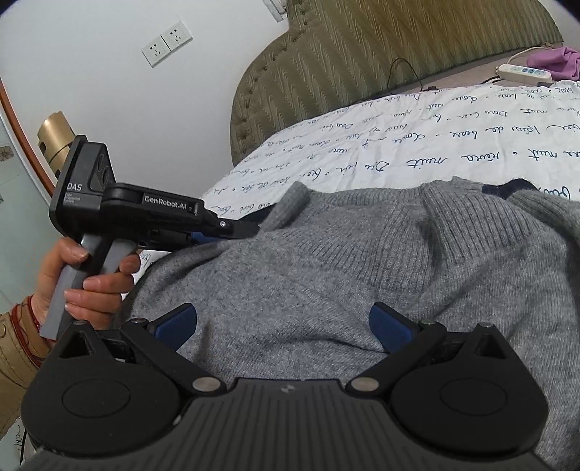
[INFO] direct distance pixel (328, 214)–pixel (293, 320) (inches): 5.1
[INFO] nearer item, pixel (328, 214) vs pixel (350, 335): pixel (350, 335)
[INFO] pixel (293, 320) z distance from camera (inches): 5.7
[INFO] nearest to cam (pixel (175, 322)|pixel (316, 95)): pixel (175, 322)
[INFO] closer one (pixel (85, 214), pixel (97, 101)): pixel (85, 214)
